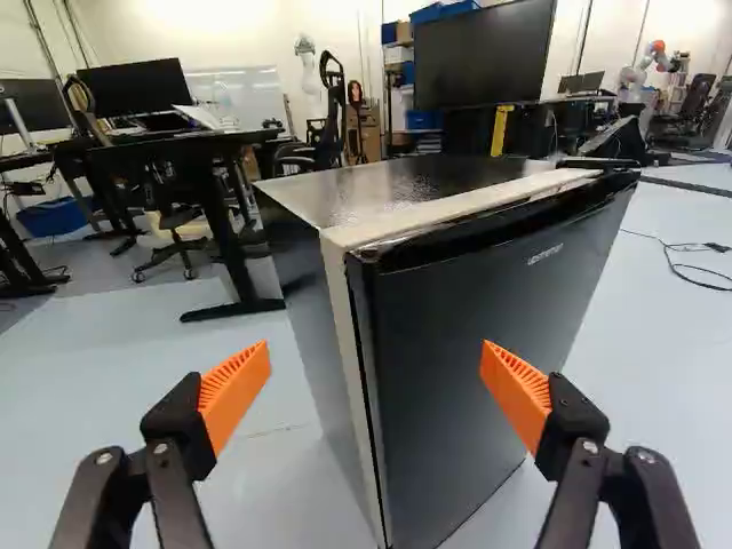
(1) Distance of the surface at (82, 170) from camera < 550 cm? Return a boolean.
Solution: true
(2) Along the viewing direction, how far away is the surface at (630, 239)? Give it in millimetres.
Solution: I'd say 2041 mm.
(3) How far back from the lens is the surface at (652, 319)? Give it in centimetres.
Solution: It's roughly 125.9 cm from the lens.
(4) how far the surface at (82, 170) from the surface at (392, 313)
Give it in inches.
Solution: Straight line: 158.9 in.
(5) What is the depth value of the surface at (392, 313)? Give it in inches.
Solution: It's roughly 9.1 in from the lens.
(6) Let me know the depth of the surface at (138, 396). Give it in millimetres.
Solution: About 1080 mm.
